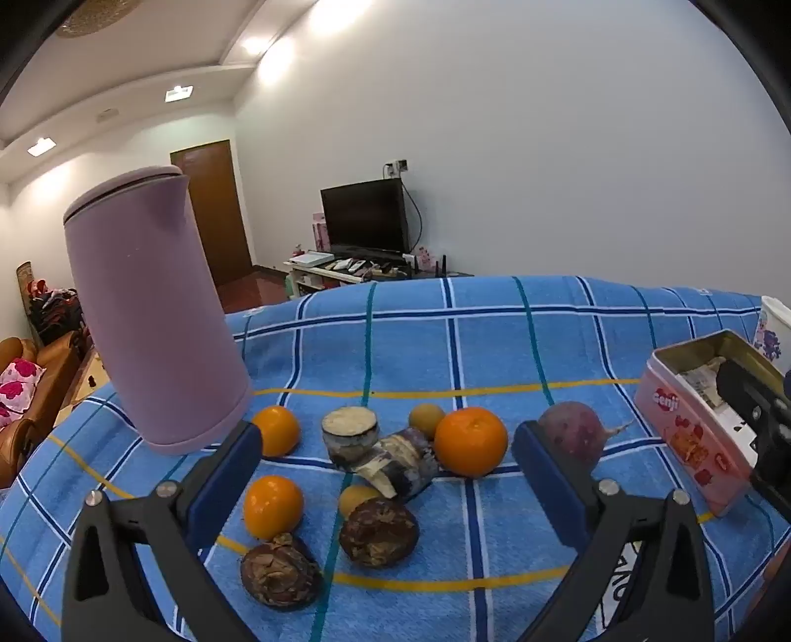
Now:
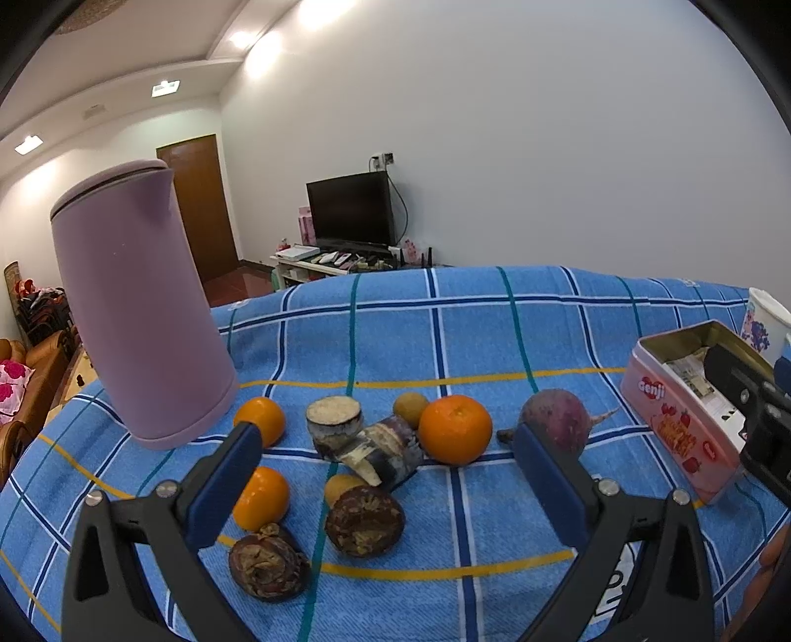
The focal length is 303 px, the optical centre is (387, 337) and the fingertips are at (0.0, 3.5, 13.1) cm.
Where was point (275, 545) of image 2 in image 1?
[288, 555]
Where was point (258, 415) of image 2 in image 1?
[273, 423]
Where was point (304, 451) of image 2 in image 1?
[319, 461]
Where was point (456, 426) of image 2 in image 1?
[472, 438]
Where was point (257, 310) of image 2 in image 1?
[273, 317]
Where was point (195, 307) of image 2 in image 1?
[209, 313]
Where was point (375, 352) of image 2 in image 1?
[391, 362]
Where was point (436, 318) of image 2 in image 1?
[453, 328]
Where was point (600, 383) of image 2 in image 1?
[615, 395]
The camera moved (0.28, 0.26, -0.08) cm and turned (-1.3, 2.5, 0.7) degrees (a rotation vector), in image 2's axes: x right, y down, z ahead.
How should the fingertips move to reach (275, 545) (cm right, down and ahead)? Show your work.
Match in image 1: (288, 555)
Lens distortion: too large to triangulate
Depth ≈ 11.7 cm
Right of the camera ≈ -5.5 cm
Down from the camera ≈ 10.4 cm
Offset = (right, down, depth) - fingertips = (-5.5, 10.4, 11.7) - (0.0, 3.5, 13.1) = (-5.5, 6.9, -1.4) cm
Between the fingers? no
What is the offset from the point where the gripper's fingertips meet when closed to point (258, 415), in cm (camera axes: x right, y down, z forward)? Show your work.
Match in image 1: (273, 423)
Lens distortion: small
With the camera's turn undone = (273, 423) rotated by (1.3, -2.5, -0.7) degrees = (259, 419)
Disparity in y = 419 - 415 = 4 px, too small to triangulate
Depth ≈ 20.1 cm
Right of the camera ≈ -9.3 cm
Down from the camera ≈ 5.6 cm
Offset = (right, down, depth) - fingertips = (-9.3, 5.6, 20.1) - (0.0, 3.5, 13.1) = (-9.3, 2.1, 7.0) cm
Between the fingers? no
